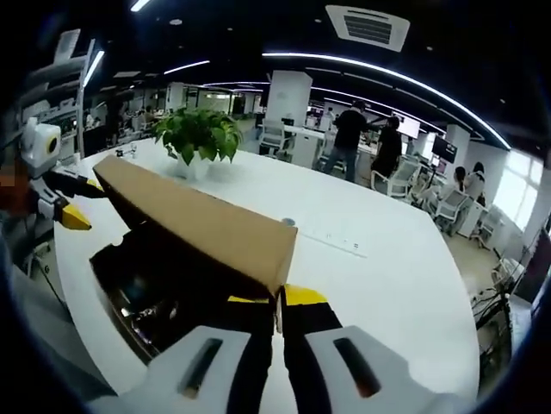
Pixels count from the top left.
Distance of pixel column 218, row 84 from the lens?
5.16 meters

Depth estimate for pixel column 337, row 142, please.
2.60 meters

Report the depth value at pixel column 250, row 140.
4.62 meters

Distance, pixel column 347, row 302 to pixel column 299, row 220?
0.30 meters

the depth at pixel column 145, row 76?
4.00 meters

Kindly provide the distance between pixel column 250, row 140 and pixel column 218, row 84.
2.86 meters

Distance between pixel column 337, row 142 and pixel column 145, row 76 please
6.84 meters

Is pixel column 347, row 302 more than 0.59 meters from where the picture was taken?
no

